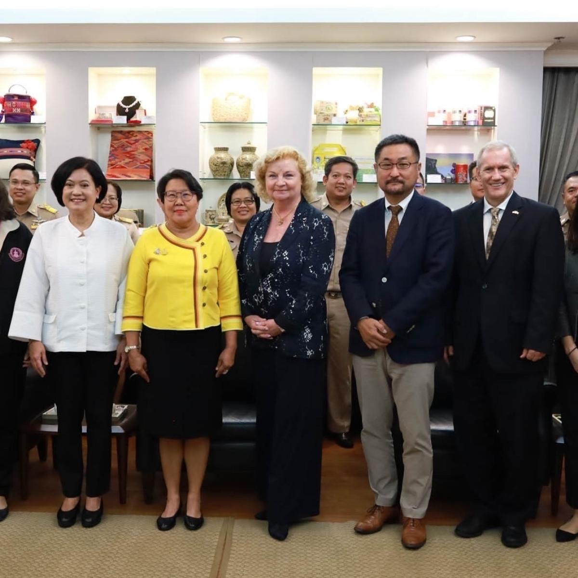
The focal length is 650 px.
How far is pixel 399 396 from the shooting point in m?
2.77

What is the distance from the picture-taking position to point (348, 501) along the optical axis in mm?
3254

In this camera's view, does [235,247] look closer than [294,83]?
Yes

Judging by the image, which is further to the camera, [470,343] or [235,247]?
[235,247]

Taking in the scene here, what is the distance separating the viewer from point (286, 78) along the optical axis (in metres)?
5.39

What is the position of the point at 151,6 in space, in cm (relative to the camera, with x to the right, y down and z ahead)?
(-106, -217, 497)

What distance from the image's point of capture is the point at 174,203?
284 centimetres

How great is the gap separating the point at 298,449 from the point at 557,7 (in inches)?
153

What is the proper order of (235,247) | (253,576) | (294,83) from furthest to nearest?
(294,83) → (235,247) → (253,576)

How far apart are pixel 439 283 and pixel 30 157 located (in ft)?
14.0

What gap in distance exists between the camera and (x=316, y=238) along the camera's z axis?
2.80 m

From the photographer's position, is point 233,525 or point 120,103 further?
point 120,103

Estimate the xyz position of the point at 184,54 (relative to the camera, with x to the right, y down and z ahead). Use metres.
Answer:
(-0.87, -1.96, 5.41)

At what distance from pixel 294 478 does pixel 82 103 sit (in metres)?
3.98

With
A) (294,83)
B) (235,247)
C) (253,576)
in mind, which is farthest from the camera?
(294,83)

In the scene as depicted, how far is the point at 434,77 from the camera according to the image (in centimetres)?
563

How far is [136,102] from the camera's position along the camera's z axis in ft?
18.4

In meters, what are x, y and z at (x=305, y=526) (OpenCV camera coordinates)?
(0.08, 1.09, 2.96)

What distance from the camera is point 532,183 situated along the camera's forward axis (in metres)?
5.40

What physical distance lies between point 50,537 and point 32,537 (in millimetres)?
81

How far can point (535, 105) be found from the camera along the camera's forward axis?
210 inches

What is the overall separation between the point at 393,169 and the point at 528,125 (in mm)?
3146

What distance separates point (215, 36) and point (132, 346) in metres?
3.23
